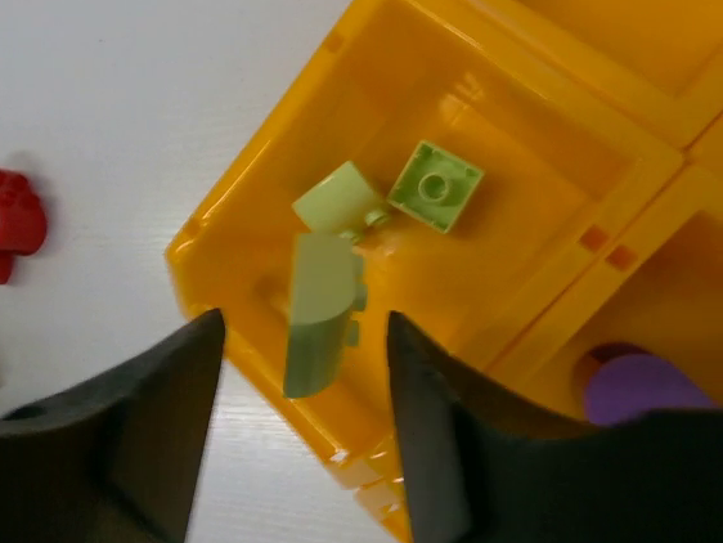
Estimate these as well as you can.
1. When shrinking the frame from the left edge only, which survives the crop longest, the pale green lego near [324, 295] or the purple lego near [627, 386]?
The purple lego
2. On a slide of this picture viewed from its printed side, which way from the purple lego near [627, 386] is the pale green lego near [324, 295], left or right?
Left
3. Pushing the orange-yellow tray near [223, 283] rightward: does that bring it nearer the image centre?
Yes
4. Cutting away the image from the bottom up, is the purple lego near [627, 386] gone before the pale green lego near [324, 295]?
Yes
